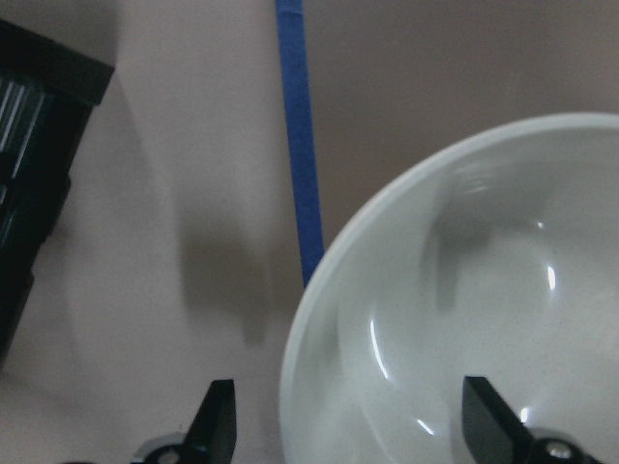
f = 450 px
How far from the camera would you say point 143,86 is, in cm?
16.5 cm
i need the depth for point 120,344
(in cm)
18.5 cm
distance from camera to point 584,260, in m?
0.180 m
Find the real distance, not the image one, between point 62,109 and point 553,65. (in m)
0.180 m
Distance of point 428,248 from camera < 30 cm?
yes
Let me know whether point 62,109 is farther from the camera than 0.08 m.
yes
